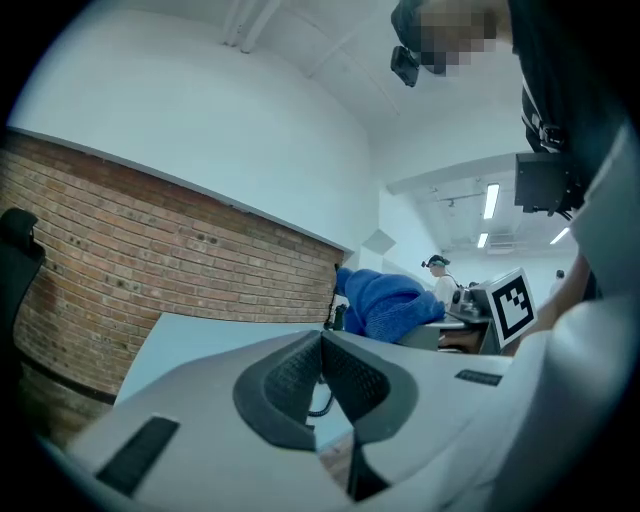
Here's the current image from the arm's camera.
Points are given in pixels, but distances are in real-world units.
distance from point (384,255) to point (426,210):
251 centimeters.
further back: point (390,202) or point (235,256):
Point (390,202).
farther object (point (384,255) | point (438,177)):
Point (384,255).
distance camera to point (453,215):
293 centimeters.
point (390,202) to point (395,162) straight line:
45 centimeters.
